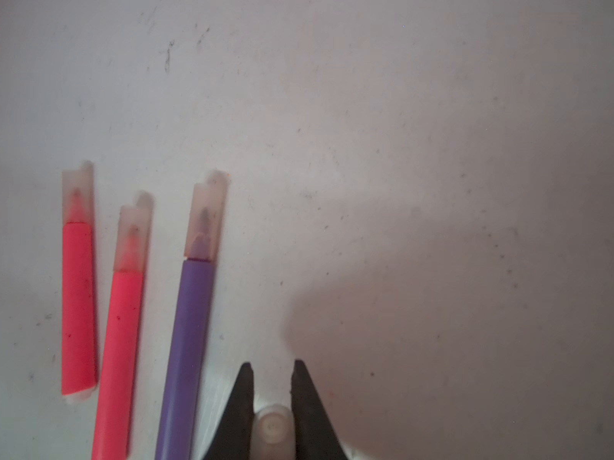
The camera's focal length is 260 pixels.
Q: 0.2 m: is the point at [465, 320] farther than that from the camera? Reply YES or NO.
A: NO
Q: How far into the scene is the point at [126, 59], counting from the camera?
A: about 0.170 m
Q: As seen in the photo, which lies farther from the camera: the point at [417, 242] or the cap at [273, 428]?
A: the point at [417, 242]
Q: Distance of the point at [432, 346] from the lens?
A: about 0.106 m
